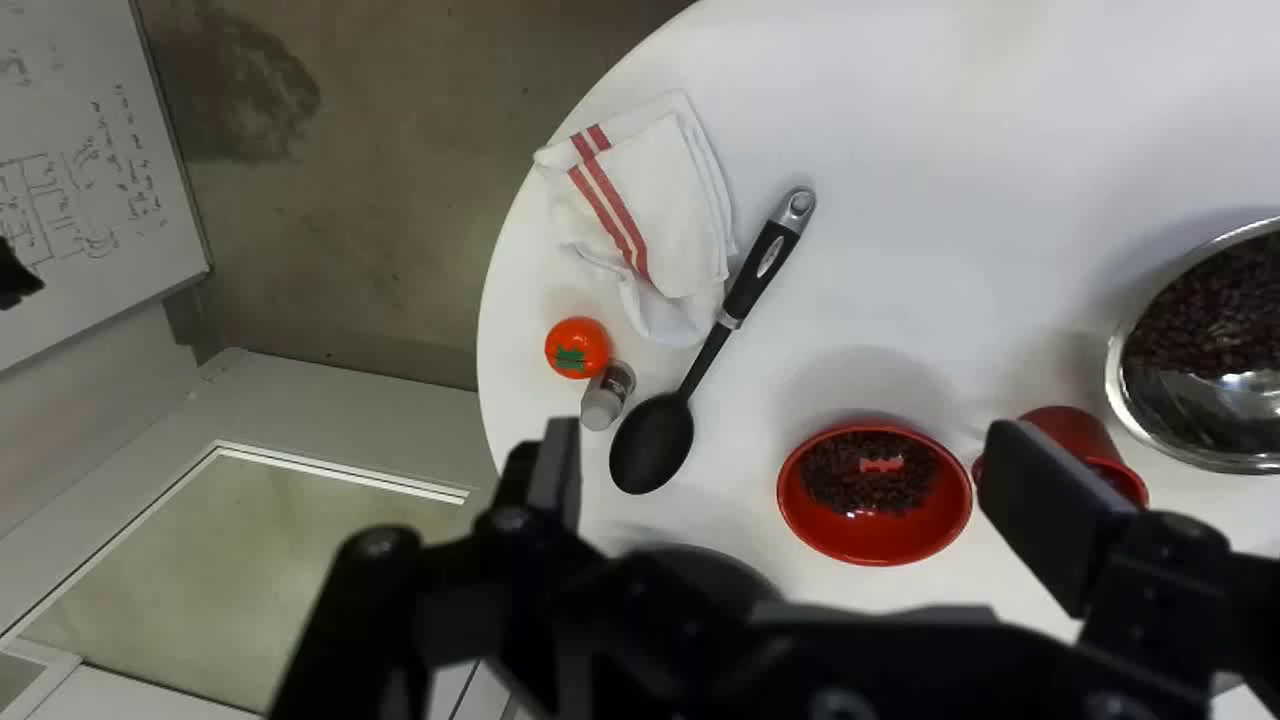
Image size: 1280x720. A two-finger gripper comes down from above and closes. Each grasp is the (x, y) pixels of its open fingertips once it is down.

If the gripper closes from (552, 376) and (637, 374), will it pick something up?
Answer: No

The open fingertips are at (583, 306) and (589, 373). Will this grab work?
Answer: No

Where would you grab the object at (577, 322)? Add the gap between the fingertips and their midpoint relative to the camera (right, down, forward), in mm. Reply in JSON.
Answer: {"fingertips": [[541, 345], [627, 337]], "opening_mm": 89, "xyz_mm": [-54, -18, 693]}

